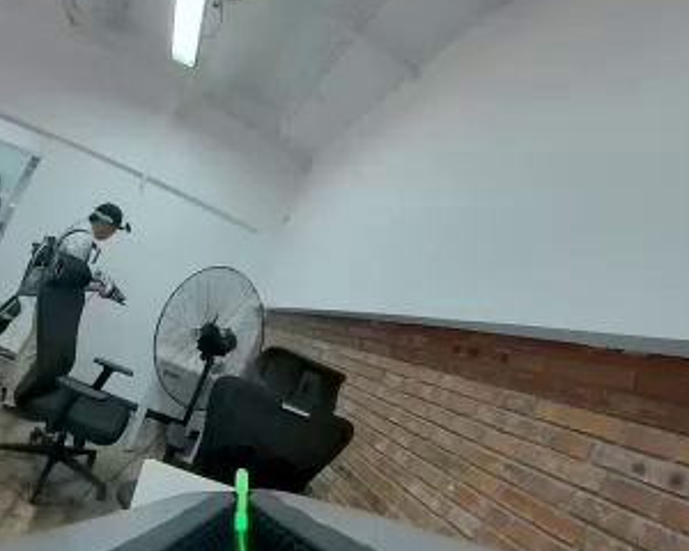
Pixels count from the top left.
Q1. distance from the surface at [148, 327] to the surface at [157, 478], in centimetres?
A1. Around 257.1 cm.

Q2. distance from the surface at [251, 480] to the surface at [488, 373], in centimetres?
A2. Around 88.5 cm.

Q3. distance from the surface at [182, 44] to the surface at [253, 467], in centimetres?
A3. Around 285.4 cm.

Q4. Depth-wise, how much farther is the surface at [265, 432] than the surface at [157, 478], in centimetres?
A4. Around 42.8 cm.

Q5. Compute the depth of the surface at [253, 467] in camera coordinates. Use centimetres.
A5. Around 108.5 cm.

Q6. How far does the surface at [251, 480] lie from the point of view of this shot, in centimetres?
A6. Around 109.0 cm.

Q7. i need the depth for the surface at [488, 373]
Use centimetres.
A7. Around 106.1 cm.

